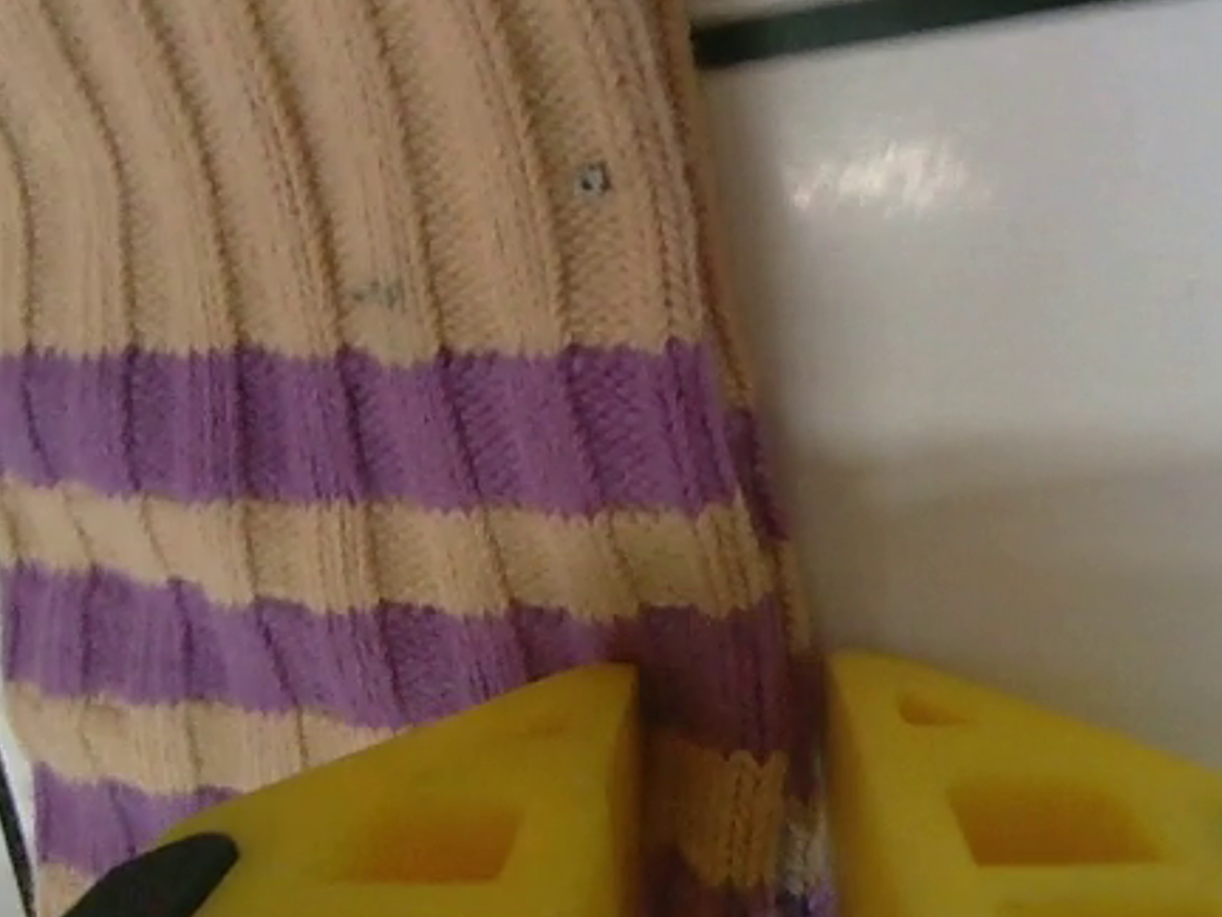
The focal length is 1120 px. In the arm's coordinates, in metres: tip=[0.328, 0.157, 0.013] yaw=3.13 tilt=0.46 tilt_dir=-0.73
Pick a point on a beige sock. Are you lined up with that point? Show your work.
Beige sock: pixel (284, 185)
Where the gripper would land: (730, 721)
Offset right in the image ~ -0.032 m
Offset up in the image ~ 0.045 m
Image right, in the arm's axes = (cos(yaw), sin(yaw)) = (cos(3.13), sin(3.13)) = (-1.000, 0.012)
Image up, in the arm's axes = (-sin(yaw), cos(yaw)) = (-0.012, -1.000)
Move = offset right * image right + offset up * image up = -0.032 * (-1.000, 0.012) + 0.045 * (-0.012, -1.000) = (0.031, -0.045) m
Goal = tip + move = (0.328, 0.157) + (0.031, -0.045) = (0.359, 0.112) m
Distance to move = sqrt(0.031**2 + (-0.045)**2) = 0.055 m
Lined up (within 0.02 m)? 0.055 >= 0.02, so no
